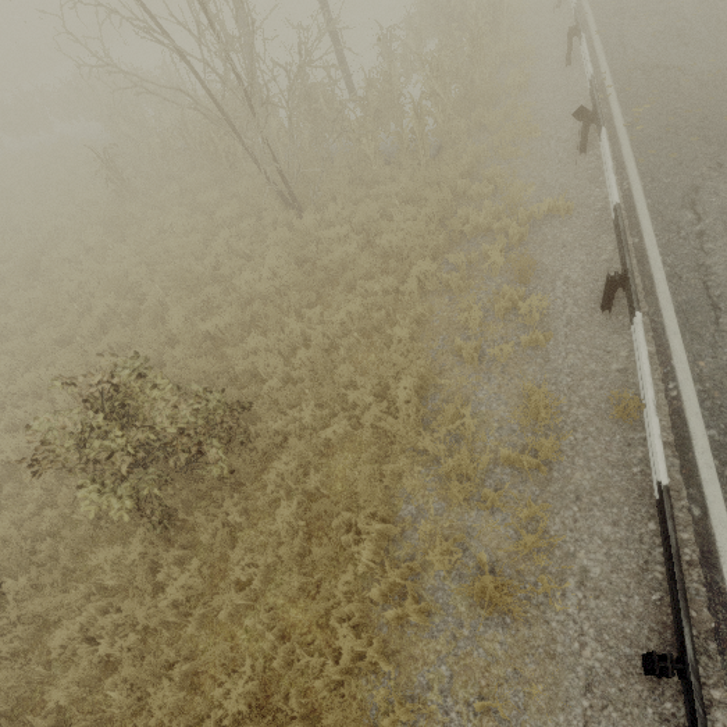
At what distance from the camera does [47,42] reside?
1347 inches

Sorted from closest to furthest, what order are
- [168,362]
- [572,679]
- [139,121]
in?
1. [572,679]
2. [168,362]
3. [139,121]

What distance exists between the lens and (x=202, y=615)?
5.96 metres

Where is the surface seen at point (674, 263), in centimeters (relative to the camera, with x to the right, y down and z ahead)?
(514, -164, 707)

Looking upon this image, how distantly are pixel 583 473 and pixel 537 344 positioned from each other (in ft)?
7.51

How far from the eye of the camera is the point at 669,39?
11.8 meters

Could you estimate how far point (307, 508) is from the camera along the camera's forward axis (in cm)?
661

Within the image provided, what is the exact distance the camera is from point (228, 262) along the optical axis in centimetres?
1055

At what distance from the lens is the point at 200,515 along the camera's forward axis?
260 inches

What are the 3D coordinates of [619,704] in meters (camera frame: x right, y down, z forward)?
(2.51, 3.34, 4.09)

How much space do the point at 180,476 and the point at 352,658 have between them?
364 centimetres

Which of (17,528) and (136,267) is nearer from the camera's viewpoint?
(17,528)

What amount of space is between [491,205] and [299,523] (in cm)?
712

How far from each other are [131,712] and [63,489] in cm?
389

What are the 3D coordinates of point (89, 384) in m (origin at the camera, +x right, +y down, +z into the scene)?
(-3.53, 0.28, 6.01)

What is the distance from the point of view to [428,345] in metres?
7.60

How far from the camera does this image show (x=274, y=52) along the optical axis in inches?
930

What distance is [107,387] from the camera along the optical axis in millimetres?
5981

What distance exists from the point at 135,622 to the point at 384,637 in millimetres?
3359

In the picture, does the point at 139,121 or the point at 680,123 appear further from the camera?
the point at 139,121

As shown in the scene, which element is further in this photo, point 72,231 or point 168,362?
point 72,231

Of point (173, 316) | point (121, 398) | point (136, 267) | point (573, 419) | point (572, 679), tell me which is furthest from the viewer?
point (136, 267)
